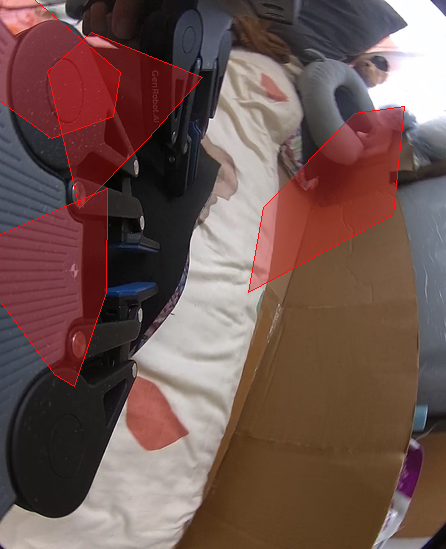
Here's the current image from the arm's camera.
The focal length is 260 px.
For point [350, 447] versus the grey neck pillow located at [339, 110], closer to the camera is point [350, 447].
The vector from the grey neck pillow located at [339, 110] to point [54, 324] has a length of 66 cm.
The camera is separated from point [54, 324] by 5 cm.
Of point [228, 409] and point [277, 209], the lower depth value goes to point [228, 409].
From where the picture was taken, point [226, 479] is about 23 cm away.
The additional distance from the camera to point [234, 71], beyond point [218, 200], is 5 cm.
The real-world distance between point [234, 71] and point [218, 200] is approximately 29 cm.
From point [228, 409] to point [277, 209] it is 35 cm.
